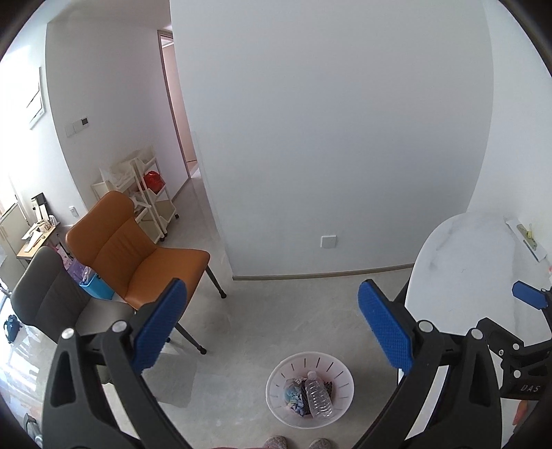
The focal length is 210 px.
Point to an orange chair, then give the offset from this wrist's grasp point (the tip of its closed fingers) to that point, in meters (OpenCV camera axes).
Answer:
(138, 248), offset (-0.758, 0.101, 0.901)

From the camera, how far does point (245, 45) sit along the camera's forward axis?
0.605 metres

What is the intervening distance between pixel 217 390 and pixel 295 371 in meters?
0.592

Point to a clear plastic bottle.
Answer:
[319,394]

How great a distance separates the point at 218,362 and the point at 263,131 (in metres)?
1.218

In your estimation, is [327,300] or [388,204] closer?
[388,204]

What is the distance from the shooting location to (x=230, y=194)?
1045mm

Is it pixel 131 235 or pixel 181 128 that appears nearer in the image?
pixel 131 235

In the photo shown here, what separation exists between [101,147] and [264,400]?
2071 mm

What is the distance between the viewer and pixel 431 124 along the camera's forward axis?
0.725 meters

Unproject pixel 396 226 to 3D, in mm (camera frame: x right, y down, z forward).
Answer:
(747, 11, 1117)

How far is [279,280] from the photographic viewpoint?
4.706ft

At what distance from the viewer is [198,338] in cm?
111.9

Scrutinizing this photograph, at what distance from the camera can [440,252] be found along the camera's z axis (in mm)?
503

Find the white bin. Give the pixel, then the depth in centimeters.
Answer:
(342, 401), 45.8 centimeters

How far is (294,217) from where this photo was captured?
3.663 ft

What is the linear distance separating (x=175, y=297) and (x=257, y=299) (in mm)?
1312

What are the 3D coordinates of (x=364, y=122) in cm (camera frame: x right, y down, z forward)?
(39.7, -43.9, 78.0)

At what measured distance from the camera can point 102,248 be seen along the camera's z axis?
2.693 ft

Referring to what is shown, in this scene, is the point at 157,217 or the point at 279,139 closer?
the point at 279,139
